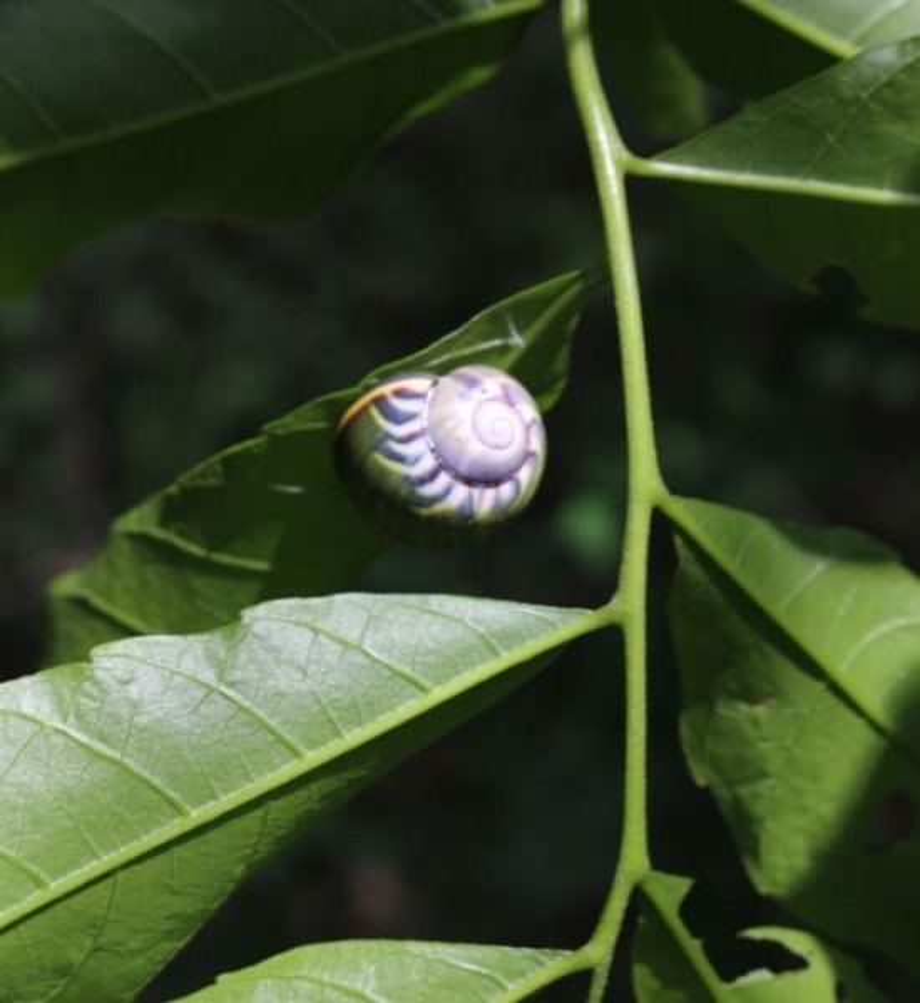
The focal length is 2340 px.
Query: distance camera the green leaf at pixel <285, 498>
Options: 227 millimeters | 109 millimeters
Result: 227 millimeters
Query: How wide does the hand have to open to take the striped snail shell at pixel <442, 453>, in mm? Roughly is fine.
Result: 22 millimeters
Query: The green leaf at pixel <285, 498> length?
Options: 65 millimeters | 134 millimeters | 276 millimeters | 31 millimeters
Result: 65 millimeters
Query: Tell me how far into the scene the striped snail shell at pixel <442, 453> sits, measured from the camera.
Options: 496 millimeters | 249 millimeters | 990 millimeters
Result: 249 millimeters
